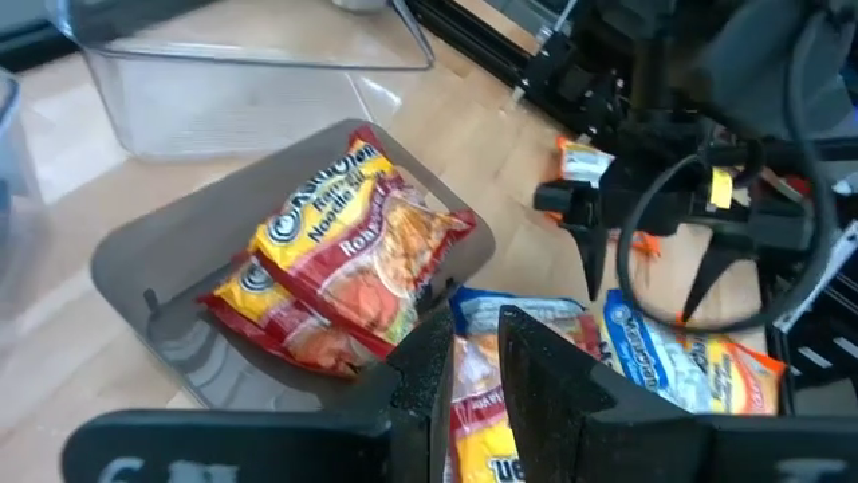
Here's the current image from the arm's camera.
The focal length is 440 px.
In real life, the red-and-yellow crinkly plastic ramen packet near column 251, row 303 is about 9.6 cm long.
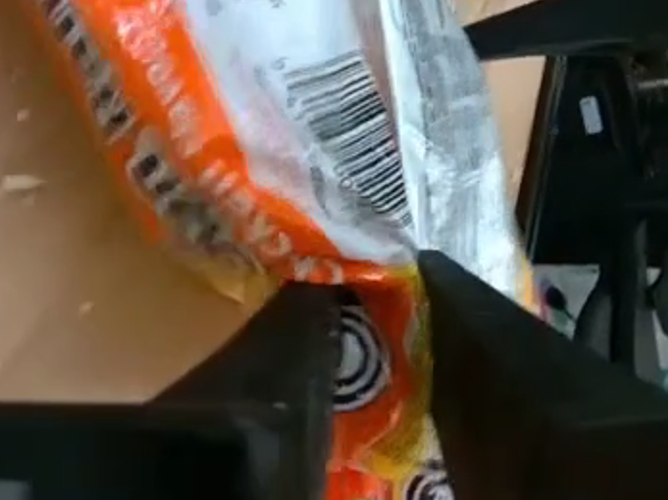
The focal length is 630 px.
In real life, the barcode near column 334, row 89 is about 2.8 cm long.
